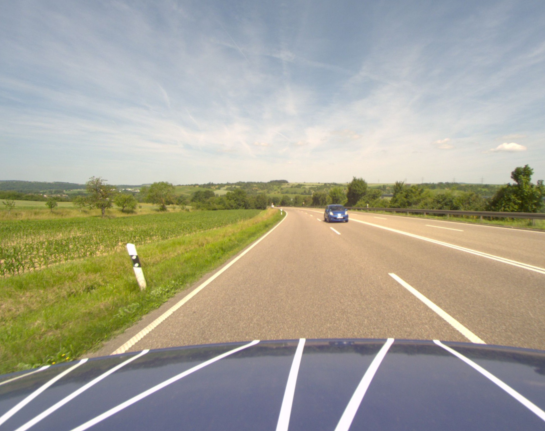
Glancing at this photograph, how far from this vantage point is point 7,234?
2000cm

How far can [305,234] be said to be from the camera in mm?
14740

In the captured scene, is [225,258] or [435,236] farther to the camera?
[435,236]

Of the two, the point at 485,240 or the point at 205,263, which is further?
the point at 485,240

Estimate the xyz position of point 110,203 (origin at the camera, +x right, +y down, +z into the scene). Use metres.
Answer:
(-24.90, -1.94, 44.30)

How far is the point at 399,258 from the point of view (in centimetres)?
740

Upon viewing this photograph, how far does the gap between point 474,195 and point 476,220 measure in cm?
368

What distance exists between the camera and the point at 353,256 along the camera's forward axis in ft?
26.0

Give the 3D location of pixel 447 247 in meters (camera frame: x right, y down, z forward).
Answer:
(6.41, 1.16, 8.80)

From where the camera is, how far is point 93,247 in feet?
43.9

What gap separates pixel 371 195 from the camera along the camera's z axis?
5188 cm

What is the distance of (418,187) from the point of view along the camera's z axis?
108ft

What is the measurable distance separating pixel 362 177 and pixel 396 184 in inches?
965

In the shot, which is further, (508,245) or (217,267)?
(508,245)

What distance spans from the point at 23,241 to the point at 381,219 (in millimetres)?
26421

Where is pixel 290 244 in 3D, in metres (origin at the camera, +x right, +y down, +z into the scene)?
(0.85, 1.25, 11.15)

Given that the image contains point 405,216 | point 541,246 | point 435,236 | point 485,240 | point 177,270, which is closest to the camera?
point 177,270

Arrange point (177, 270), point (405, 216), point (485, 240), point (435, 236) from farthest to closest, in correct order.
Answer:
point (405, 216) → point (435, 236) → point (485, 240) → point (177, 270)

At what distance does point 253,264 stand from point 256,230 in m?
9.72

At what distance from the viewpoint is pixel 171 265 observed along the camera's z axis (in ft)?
26.3

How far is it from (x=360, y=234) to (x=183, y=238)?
35.3 feet

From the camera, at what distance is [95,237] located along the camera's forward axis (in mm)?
17728

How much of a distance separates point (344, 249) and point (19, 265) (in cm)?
1086
